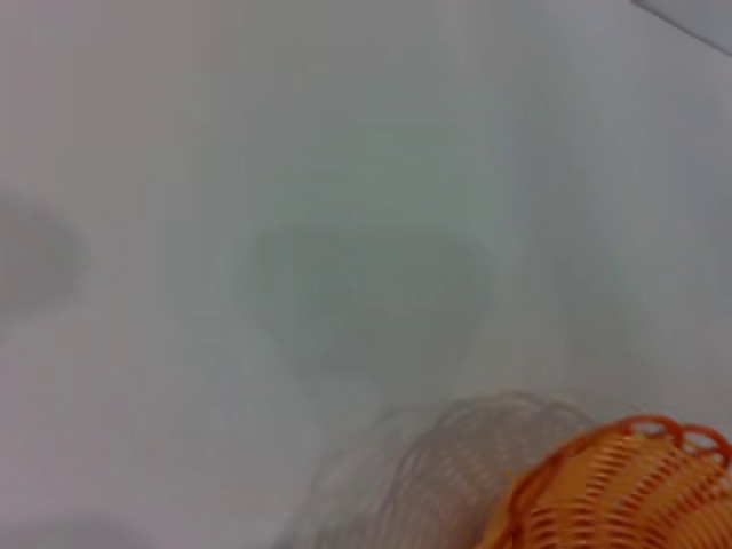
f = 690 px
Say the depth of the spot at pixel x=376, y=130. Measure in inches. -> It's roughly 10.7 inches from the lens.
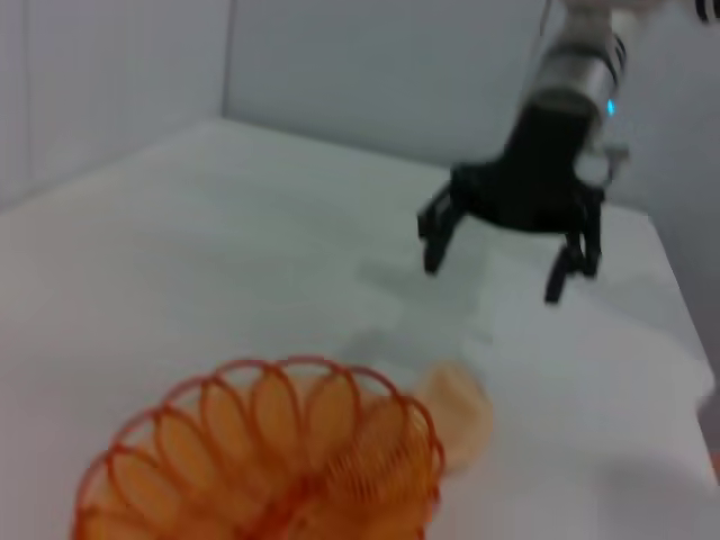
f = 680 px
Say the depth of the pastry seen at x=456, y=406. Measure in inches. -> It's roughly 16.7 inches from the lens.
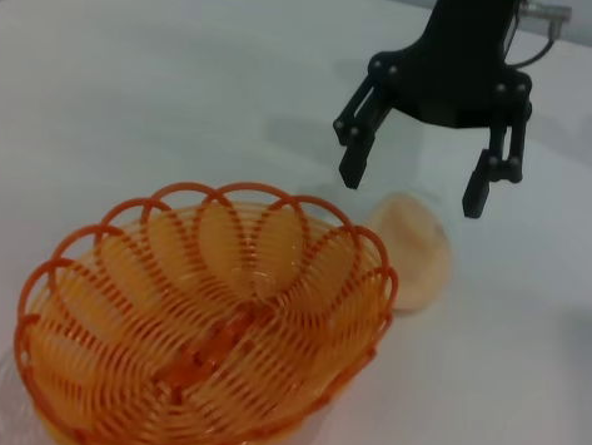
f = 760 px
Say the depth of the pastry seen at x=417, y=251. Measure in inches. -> It's roughly 17.3 inches from the lens.
